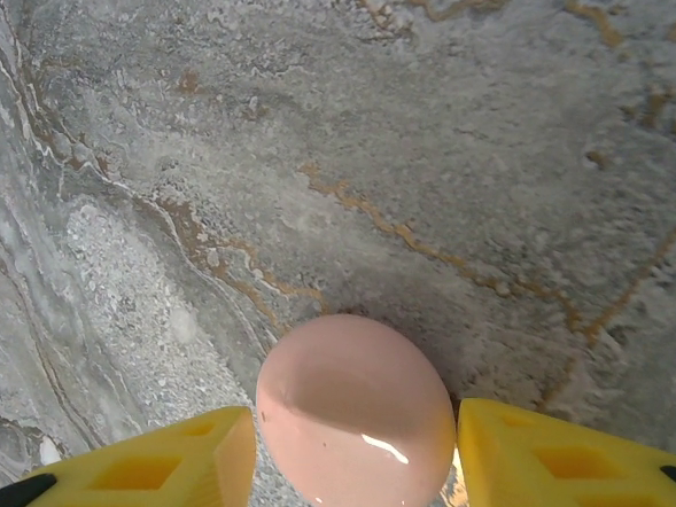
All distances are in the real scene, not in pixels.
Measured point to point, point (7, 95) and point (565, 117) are 0.195 m apart.
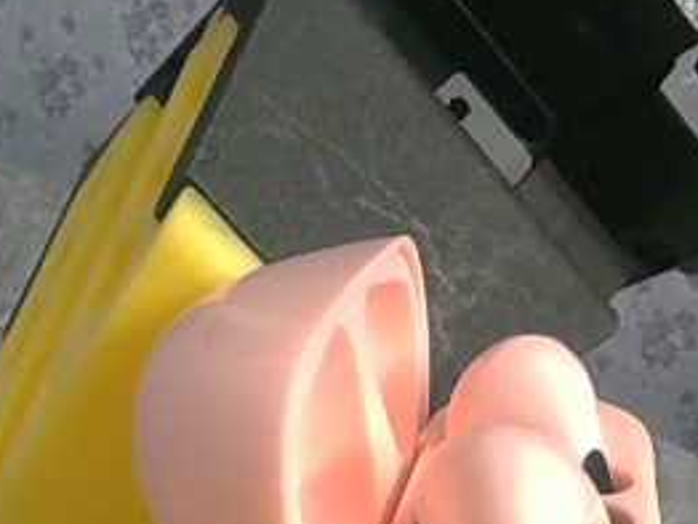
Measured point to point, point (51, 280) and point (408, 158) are 0.051 m apart.
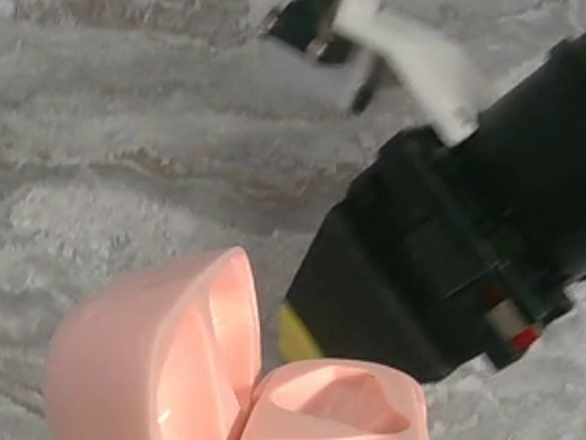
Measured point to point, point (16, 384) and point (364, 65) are 0.149 m apart.
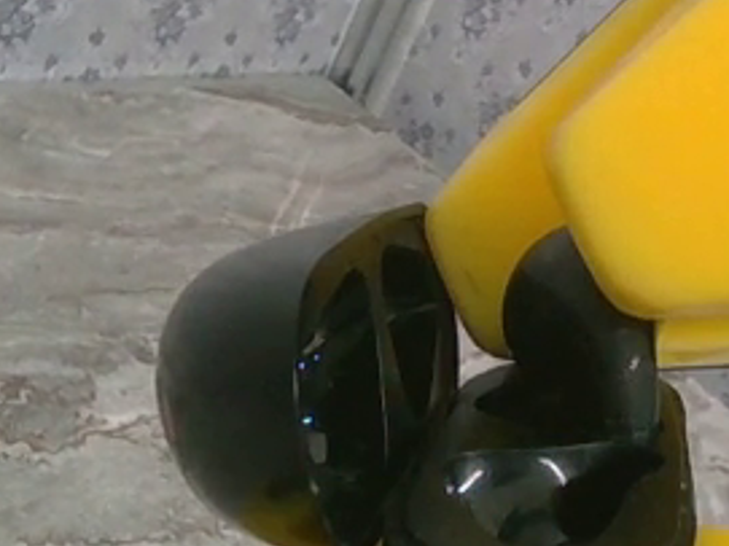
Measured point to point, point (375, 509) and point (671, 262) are 0.027 m apart.
